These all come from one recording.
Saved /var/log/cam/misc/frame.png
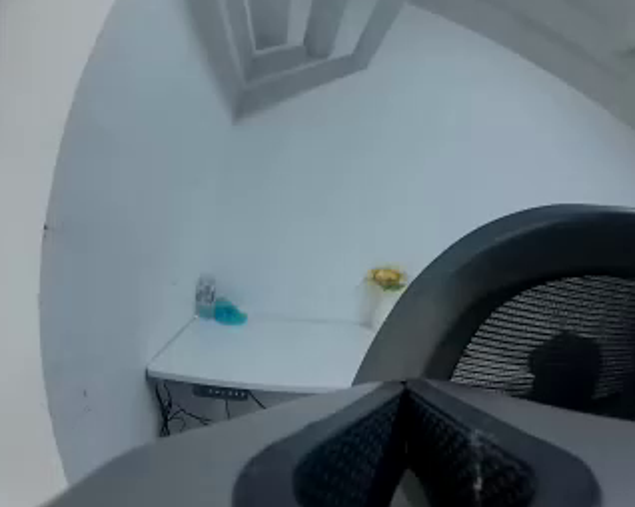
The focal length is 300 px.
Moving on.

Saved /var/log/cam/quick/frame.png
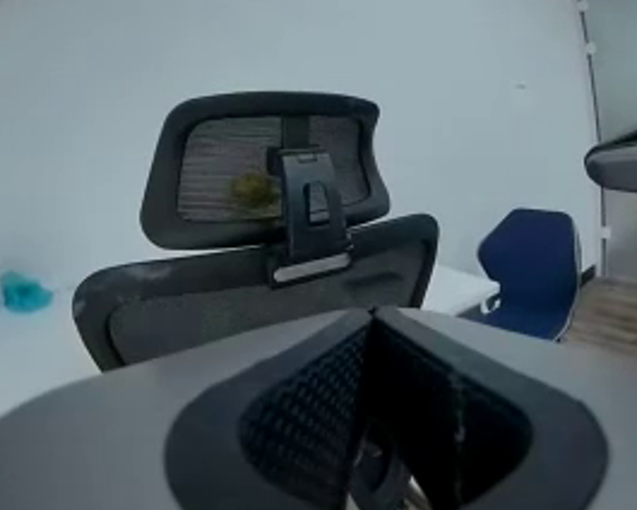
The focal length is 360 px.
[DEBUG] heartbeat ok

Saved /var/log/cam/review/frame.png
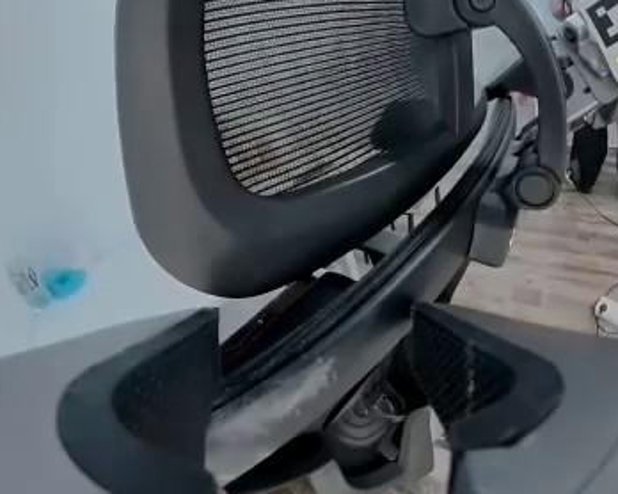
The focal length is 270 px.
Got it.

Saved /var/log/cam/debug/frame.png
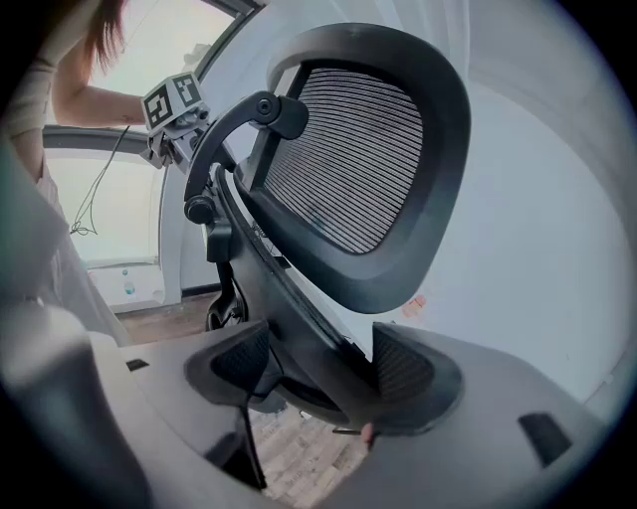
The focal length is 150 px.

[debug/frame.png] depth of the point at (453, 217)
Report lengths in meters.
0.67
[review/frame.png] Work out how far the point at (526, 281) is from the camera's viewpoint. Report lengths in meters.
1.14
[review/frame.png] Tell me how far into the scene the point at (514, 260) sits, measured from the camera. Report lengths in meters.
1.25
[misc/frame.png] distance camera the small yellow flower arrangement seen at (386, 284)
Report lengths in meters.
1.34
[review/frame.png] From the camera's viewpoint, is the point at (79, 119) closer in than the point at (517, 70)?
no
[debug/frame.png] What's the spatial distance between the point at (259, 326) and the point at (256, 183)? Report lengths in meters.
0.15
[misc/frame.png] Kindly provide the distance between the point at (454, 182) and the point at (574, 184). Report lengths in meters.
0.94
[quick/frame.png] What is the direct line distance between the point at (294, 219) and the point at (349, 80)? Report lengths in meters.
0.98
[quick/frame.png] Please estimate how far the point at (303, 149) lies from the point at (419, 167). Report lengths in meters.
1.07
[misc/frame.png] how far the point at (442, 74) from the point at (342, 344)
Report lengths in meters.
1.41
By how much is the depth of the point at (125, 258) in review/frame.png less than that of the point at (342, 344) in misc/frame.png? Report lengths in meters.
0.32
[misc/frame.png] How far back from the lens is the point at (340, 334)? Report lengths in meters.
1.24
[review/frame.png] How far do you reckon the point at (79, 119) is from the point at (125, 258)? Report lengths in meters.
0.48
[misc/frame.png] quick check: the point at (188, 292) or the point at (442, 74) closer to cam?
point at (188, 292)
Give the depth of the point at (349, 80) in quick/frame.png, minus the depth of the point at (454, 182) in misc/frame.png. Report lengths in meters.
-0.20
